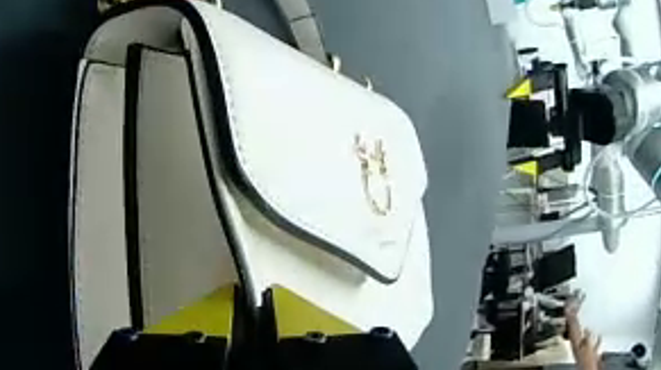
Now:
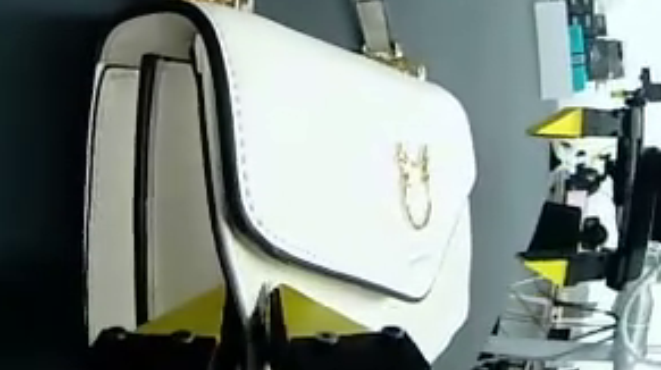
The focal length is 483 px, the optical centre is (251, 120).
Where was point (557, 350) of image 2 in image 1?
[550, 230]
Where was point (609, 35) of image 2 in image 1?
out of view
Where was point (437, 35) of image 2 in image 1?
[435, 44]
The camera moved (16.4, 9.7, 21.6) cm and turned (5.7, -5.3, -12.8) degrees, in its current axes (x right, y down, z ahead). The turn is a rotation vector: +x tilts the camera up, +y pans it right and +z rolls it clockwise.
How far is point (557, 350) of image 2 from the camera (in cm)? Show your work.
Match in image 1: (550, 230)
Lens distortion: too large to triangulate
Depth ~ 171.7 cm
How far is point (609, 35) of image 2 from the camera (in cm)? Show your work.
Match in image 1: out of view, so can't triangulate
Depth ~ 425.9 cm
